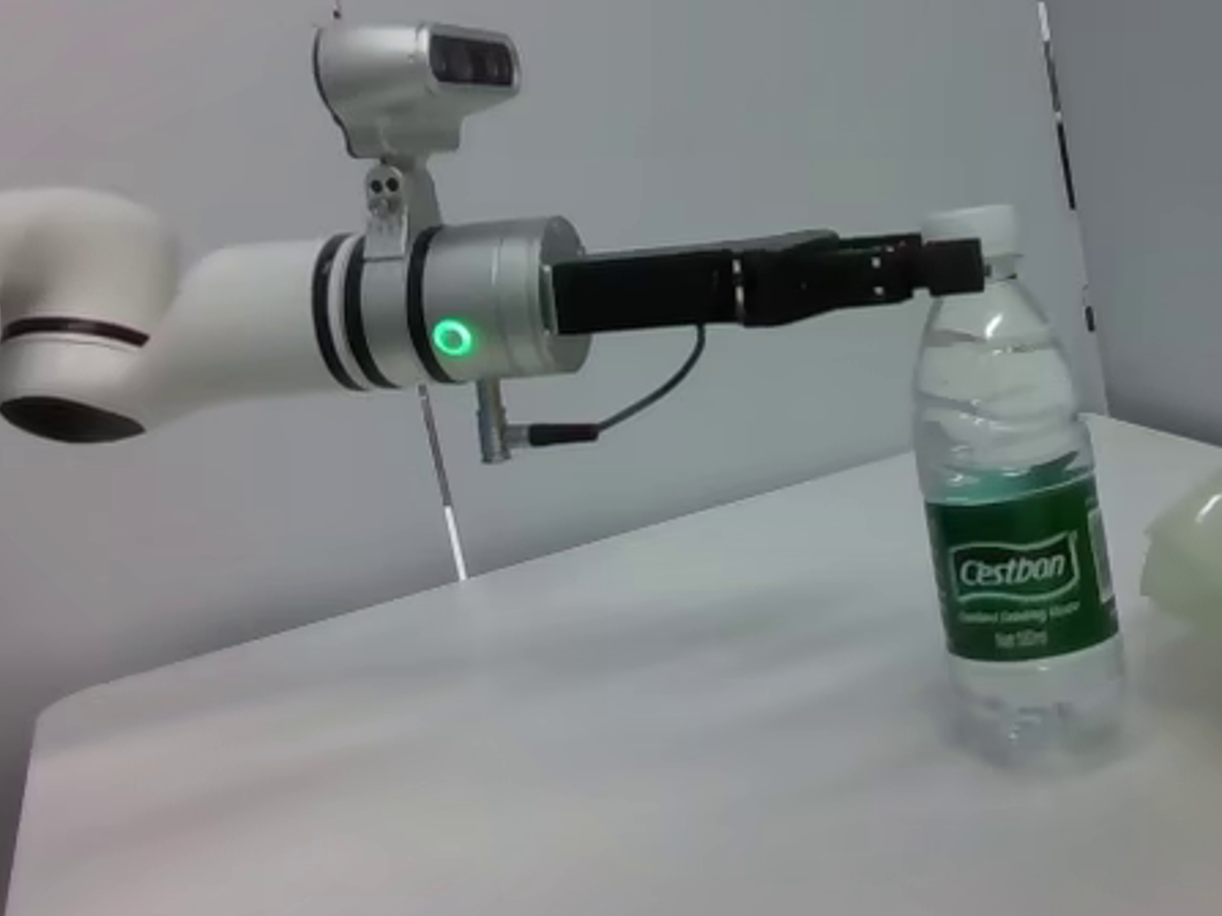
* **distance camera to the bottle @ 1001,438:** 547 millimetres
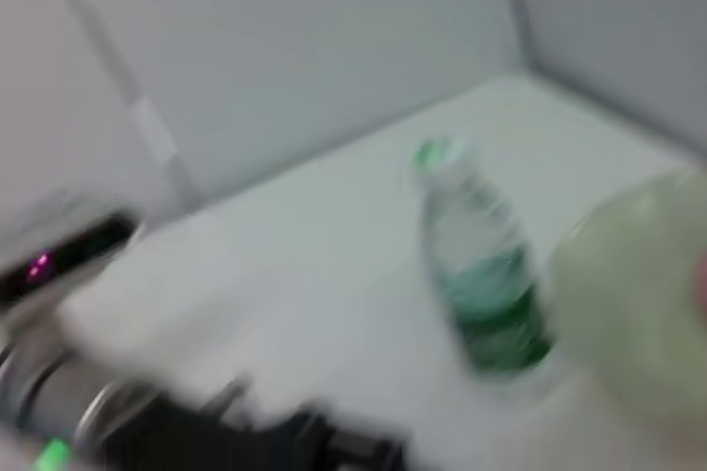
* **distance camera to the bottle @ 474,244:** 430 millimetres
